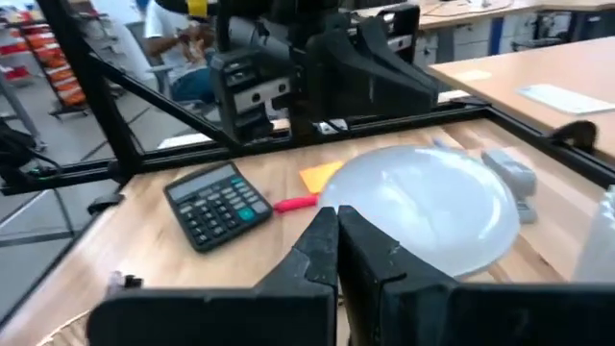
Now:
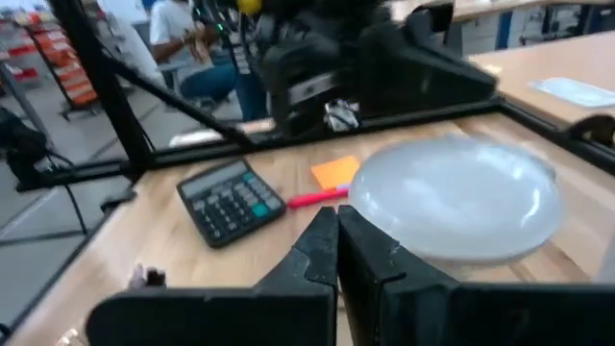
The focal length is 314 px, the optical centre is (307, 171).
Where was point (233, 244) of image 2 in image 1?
[219, 248]
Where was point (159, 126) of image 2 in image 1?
[150, 128]
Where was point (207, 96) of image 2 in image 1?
[197, 98]
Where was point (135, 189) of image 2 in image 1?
[122, 192]
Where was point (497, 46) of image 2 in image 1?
[489, 51]
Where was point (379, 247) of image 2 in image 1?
on the gripper
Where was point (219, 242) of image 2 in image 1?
[205, 246]
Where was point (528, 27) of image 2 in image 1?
[521, 32]
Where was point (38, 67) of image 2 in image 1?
[29, 66]
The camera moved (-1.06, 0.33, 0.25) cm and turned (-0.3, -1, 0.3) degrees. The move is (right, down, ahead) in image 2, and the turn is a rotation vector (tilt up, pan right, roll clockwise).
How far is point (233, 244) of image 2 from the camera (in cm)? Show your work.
Same point in image 1: (219, 248)
Lens distortion: small
Without the rotation = (219, 248) rotated by (0.3, 1, -0.3) degrees = (225, 246)
Parallax in x = 225 - 233 = -8 px, too small to triangulate
Depth ≈ 39.1 cm
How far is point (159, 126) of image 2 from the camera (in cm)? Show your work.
Same point in image 1: (150, 128)
Lens distortion: small
Without the rotation = (150, 128) rotated by (0.3, 1, -0.3) degrees = (156, 127)
Parallax in x = 156 - 159 = -3 px, too small to triangulate
Depth ≈ 306.1 cm
